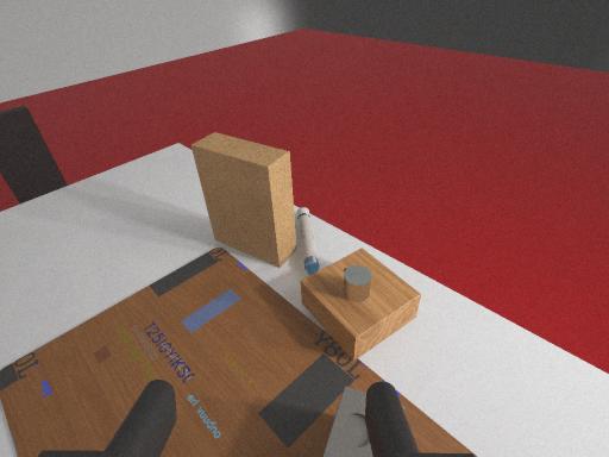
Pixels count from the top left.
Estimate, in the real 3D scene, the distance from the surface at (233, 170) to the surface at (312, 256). 0.138 m
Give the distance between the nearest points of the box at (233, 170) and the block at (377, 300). 0.064 m
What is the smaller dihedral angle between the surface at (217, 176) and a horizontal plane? 90°
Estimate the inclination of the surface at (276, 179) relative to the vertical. 0°
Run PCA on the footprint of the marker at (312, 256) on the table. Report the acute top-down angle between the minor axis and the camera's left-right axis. 4°
